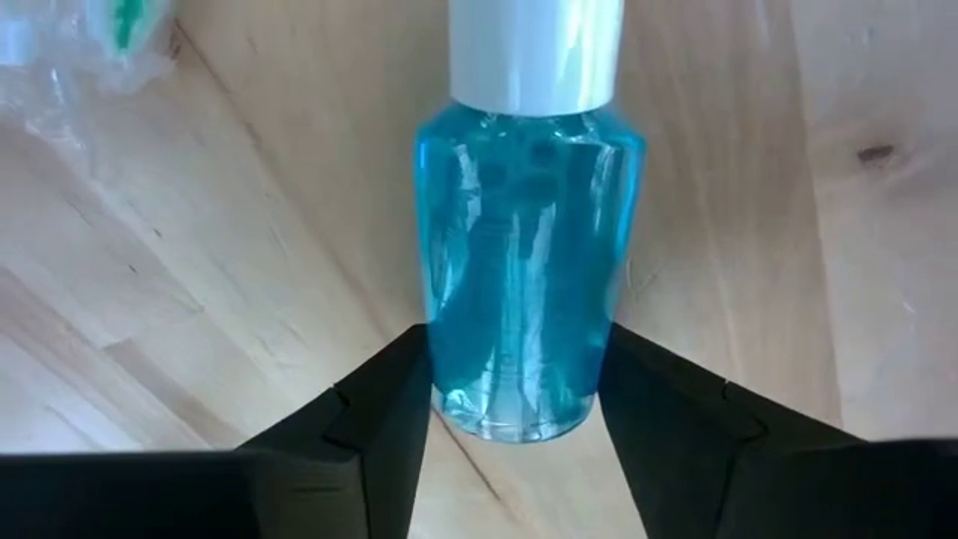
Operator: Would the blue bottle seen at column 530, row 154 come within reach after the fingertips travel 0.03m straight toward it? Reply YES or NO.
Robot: NO.
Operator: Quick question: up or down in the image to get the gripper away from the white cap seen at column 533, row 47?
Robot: down
